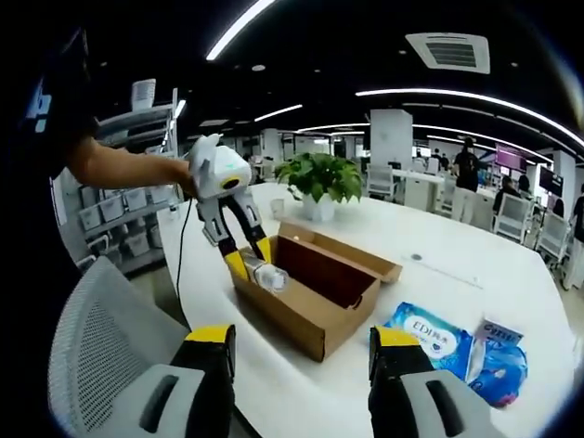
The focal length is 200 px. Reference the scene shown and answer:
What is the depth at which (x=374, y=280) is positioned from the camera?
1.035ft

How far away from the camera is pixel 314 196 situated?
2.323 ft

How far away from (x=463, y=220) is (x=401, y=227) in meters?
2.238

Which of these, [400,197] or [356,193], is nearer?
[356,193]

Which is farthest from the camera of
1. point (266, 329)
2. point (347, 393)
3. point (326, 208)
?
point (326, 208)

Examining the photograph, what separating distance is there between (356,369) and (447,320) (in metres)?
0.230

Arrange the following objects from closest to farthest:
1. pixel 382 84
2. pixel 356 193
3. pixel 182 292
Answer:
pixel 182 292
pixel 356 193
pixel 382 84

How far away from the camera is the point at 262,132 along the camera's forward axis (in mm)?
5707

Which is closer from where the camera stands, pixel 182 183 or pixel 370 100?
pixel 182 183

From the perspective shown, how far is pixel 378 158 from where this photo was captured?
4.981 meters

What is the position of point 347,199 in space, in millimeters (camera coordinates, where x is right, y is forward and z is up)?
(243, 838, 86)

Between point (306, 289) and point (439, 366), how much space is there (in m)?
0.327

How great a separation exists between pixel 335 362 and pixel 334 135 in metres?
6.075

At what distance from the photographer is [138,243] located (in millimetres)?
1900

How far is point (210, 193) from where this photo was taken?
23.7 centimetres

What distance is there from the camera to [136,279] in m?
1.674

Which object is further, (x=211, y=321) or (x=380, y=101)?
(x=380, y=101)

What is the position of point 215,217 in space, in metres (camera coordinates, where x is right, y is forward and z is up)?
(-0.106, 0.260, 0.003)

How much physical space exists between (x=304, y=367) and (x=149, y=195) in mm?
2445

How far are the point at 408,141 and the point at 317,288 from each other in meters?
5.646

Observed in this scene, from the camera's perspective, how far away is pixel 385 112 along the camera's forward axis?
179.73 inches

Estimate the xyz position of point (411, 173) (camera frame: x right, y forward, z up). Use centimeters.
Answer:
(209.9, 296.0, 86.0)

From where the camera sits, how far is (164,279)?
5.652 ft
